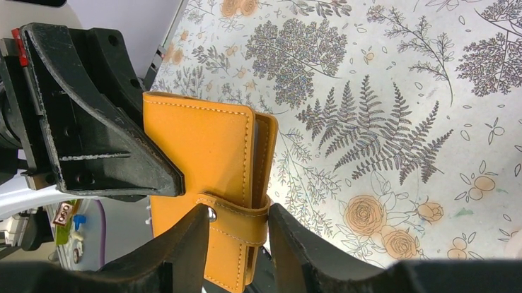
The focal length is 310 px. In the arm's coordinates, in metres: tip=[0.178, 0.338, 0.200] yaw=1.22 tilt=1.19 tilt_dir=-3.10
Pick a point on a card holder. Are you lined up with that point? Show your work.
Card holder: at (215, 137)
Spot straight below the gripper: (239, 210)
Offset right in the picture: about -0.003 m
Offset up in the picture: about 0.035 m
Picture right, in the arm's axes = (cos(yaw), sin(yaw)) = (cos(1.22), sin(1.22)) = (0.344, 0.939)
Picture up, in the arm's axes = (-sin(yaw), cos(yaw)) = (-0.939, 0.344)
Move = offset right * picture right + offset up * picture up = -0.003 * (0.344, 0.939) + 0.035 * (-0.939, 0.344) = (-0.034, 0.009) m
New position = tip + move = (0.178, 0.338) + (-0.034, 0.009) = (0.144, 0.347) m
Length of the move = sqrt((-0.034)^2 + 0.009^2) = 0.035 m
Lined up (within 0.02 m)? 0.035 >= 0.02, so no
